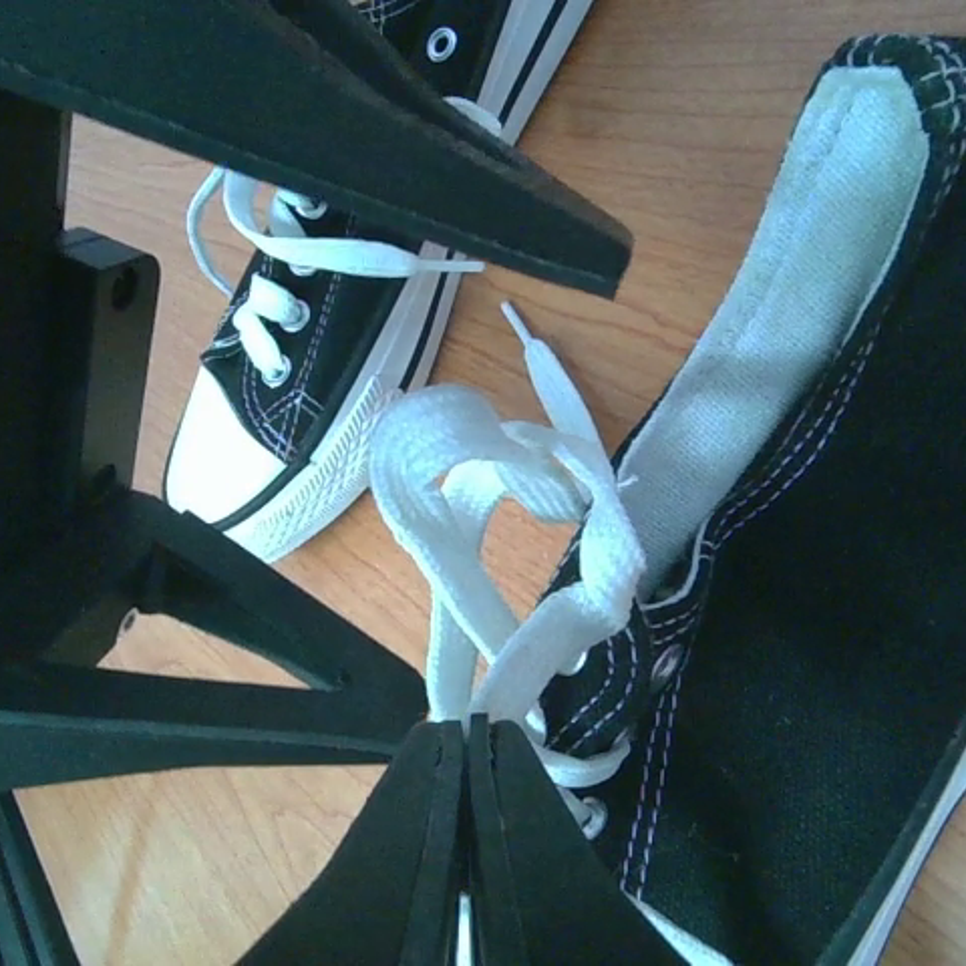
Judging sizes from this photo as if everything were the same distance away, would you underestimate or overestimate the size of the metal eyelet at (443, 39) relative to the shoe at (824, 578)? underestimate
To make the white sole at (331, 484) bump the shoe at (824, 578) by a sideways shove, should the shove go rightward or leftward, as the camera sees it? rightward
Which would a tape measure from the camera show a smaller reading for, the shoe at (824, 578) or the white sole at (331, 484)? the shoe
Is the left half of the image free of the white sole at (331, 484)? no
If the shoe at (824, 578) and the metal eyelet at (443, 39) traded places, would the shoe at (824, 578) then be on the right or left of the metal eyelet at (443, 39) in the photo? left
